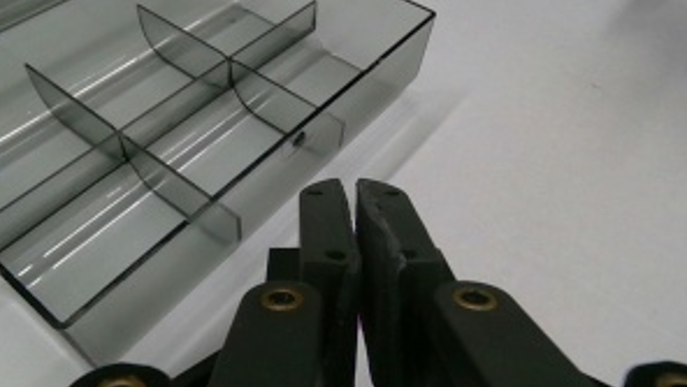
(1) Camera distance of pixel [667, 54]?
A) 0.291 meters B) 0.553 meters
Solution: A
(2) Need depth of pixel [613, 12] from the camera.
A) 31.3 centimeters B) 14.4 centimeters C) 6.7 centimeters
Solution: A
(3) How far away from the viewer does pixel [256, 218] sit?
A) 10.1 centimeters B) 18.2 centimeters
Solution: B
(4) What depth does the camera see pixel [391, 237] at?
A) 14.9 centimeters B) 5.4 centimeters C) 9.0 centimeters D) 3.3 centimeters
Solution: C
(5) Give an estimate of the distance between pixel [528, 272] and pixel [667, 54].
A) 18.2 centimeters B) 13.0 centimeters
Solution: A
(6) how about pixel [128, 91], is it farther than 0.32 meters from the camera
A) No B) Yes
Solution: A
